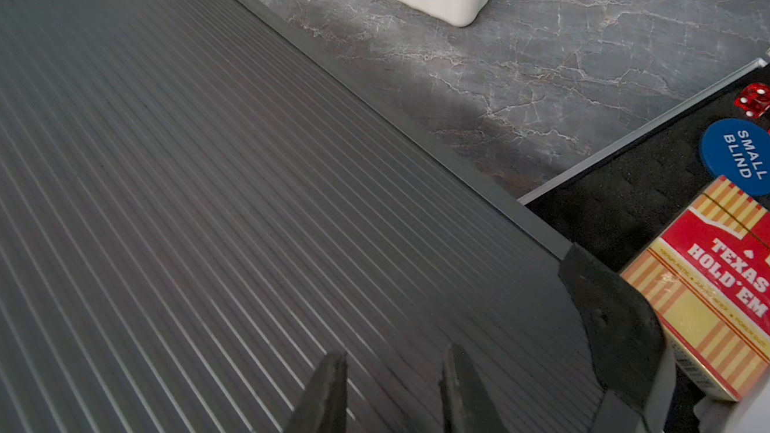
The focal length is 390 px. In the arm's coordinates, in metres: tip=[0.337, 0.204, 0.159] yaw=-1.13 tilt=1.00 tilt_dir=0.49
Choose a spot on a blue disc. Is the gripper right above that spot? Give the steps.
Blue disc: pixel (742, 153)
Spot straight below the gripper: (409, 399)
Gap right in the image ≈ 0.213 m
Gap up in the image ≈ 0.126 m
Image right, in the arm's axes = (cos(yaw), sin(yaw)) = (cos(-1.13), sin(-1.13)) = (0.427, -0.904)
Image up, in the arm's axes = (-sin(yaw), cos(yaw)) = (0.904, 0.427)
Move = gap right × image right + gap up × image up = 0.213 × (0.427, -0.904) + 0.126 × (0.904, 0.427) = (0.205, -0.139) m
Goal = tip + move = (0.337, 0.204) + (0.205, -0.139) = (0.542, 0.065) m
Distance to move = √(0.205² + (-0.139)²) = 0.248 m
Lined up (within 0.02 m)? 0.248 ≥ 0.02, so no
